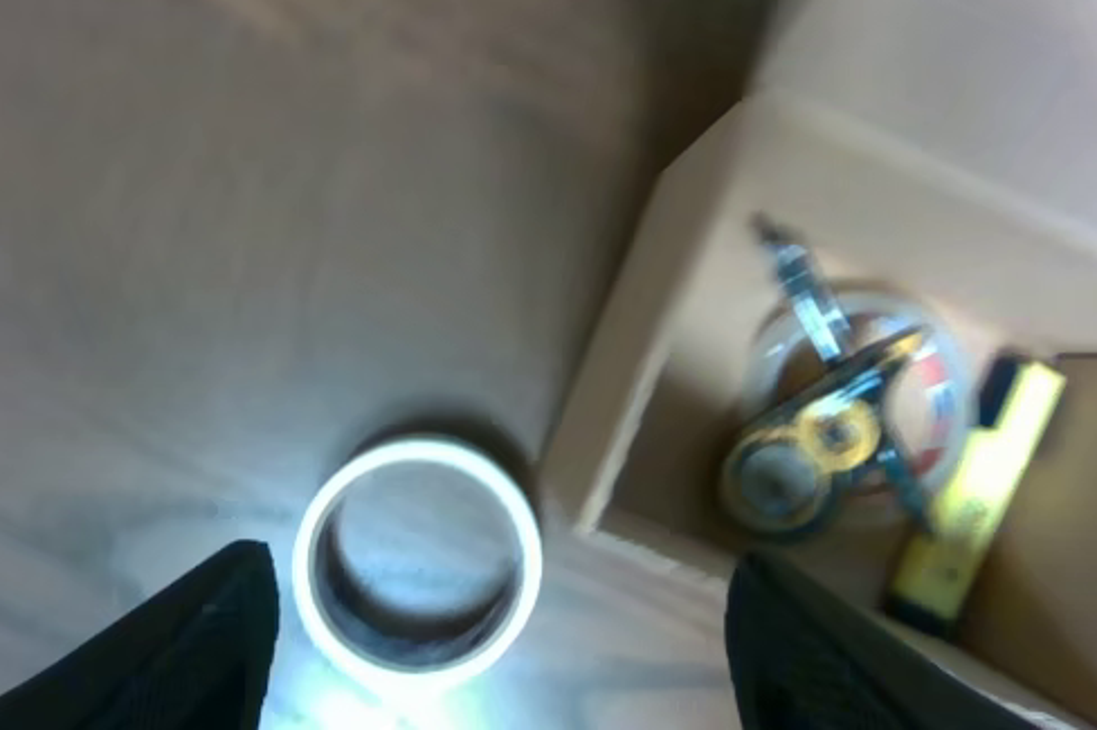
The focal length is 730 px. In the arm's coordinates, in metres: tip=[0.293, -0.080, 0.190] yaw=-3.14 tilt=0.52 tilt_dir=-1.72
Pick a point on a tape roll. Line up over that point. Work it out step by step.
Tape roll: at (419, 580)
Where the gripper would land: (452, 444)
Error right in the image ≈ -0.012 m
Error up in the image ≈ -0.057 m
Image right, in the arm's axes = (cos(yaw), sin(yaw)) = (cos(-3.14), sin(-3.14)) = (-1.000, -0.002)
Image up, in the arm's axes = (-sin(yaw), cos(yaw)) = (0.002, -1.000)
Move = error right × image right + error up × image up = -0.012 × (-1.000, -0.002) + (-0.057) × (0.002, -1.000) = (0.012, 0.057) m
Target = tip + move = (0.293, -0.080) + (0.012, 0.057) = (0.305, -0.023) m
Distance to move = √(0.012² + 0.057²) = 0.058 m
Lined up to begin with (within 0.02 m)? 0.058 ≥ 0.02, so no
